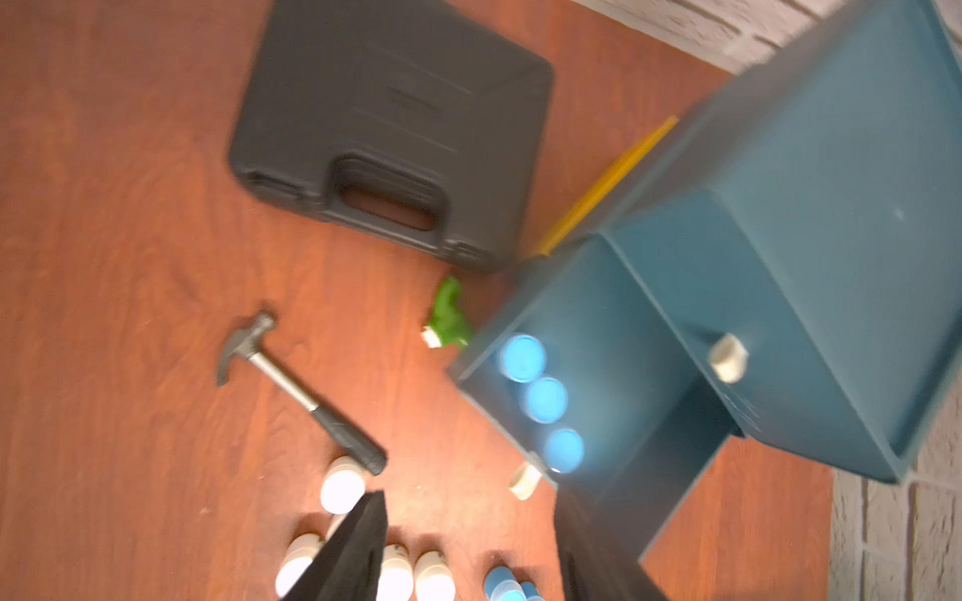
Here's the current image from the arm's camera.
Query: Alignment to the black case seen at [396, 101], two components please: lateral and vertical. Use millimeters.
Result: 63 millimeters to the left and 105 millimeters up
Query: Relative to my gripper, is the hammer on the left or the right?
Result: left
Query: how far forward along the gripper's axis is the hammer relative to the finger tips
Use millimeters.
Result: 178 millimeters
